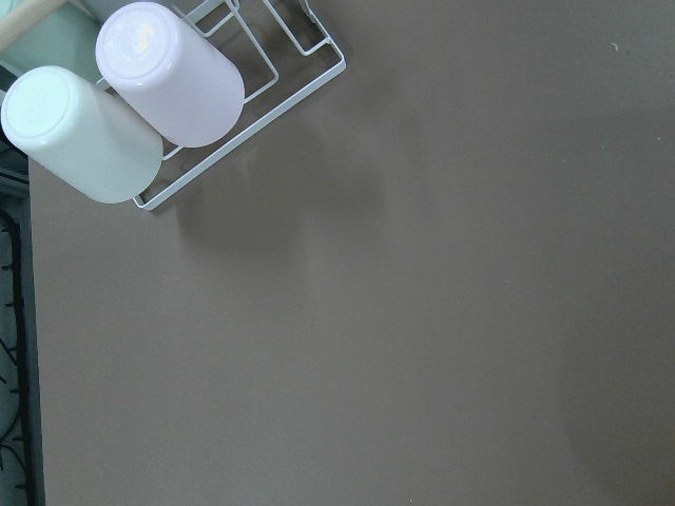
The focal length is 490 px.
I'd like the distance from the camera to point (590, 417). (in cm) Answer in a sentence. The distance between the lens and point (590, 417) is 38.0 centimeters.
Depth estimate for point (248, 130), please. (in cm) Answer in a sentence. The estimated depth of point (248, 130) from the camera is 44.0 centimeters.
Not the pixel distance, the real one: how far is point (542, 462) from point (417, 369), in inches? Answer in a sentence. In the real scene, point (542, 462) and point (417, 369) are separated by 4.7 inches, point to point.
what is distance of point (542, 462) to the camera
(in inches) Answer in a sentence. The range from the camera to point (542, 462) is 15.0 inches.
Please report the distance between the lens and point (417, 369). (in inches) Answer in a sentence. Point (417, 369) has a depth from the camera of 15.9 inches.
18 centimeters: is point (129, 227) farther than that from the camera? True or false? true
